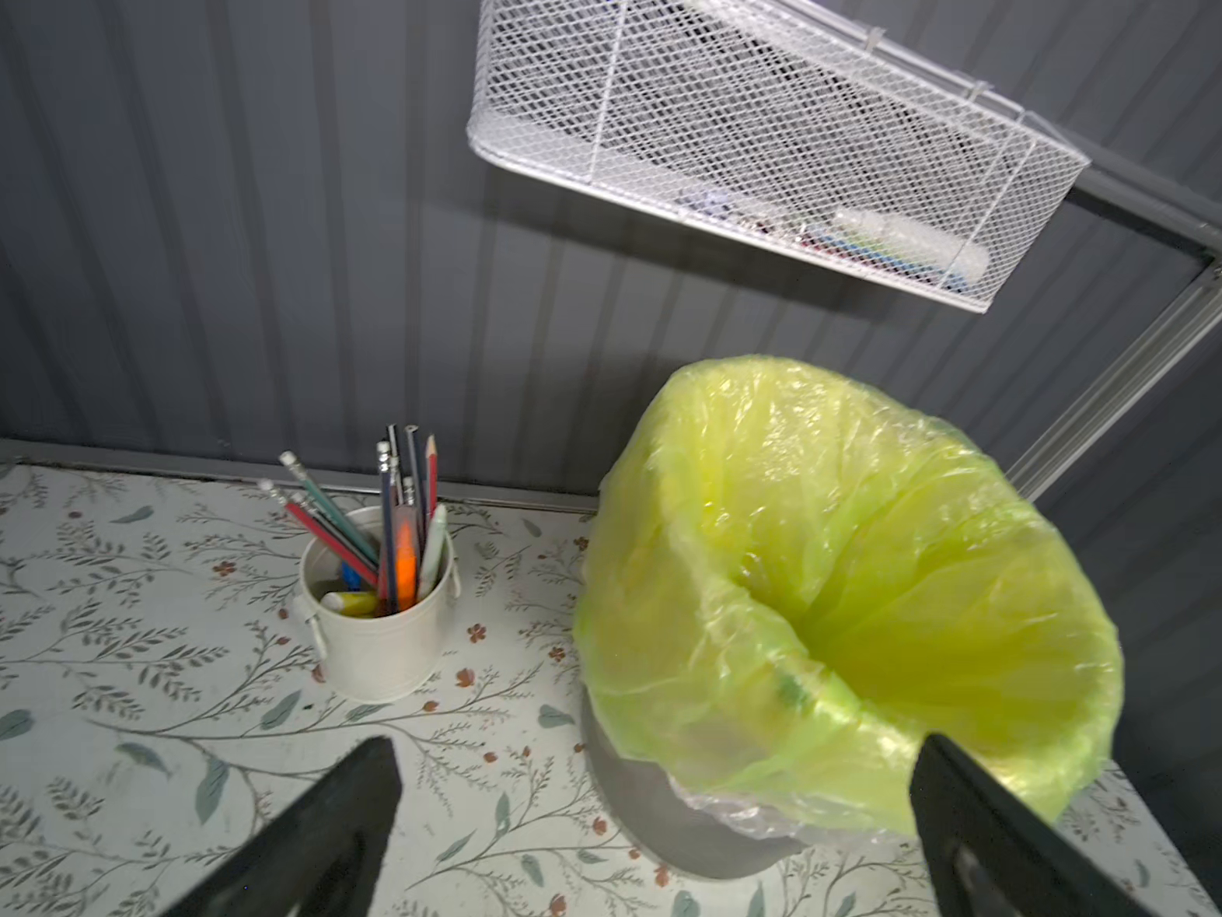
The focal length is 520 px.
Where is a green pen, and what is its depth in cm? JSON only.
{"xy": [287, 458], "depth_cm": 33.4}
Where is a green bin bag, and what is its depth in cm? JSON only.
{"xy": [832, 597], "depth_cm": 41.3}
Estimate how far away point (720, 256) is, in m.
0.485
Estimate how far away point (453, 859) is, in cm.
35.7
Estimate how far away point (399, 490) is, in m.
0.386
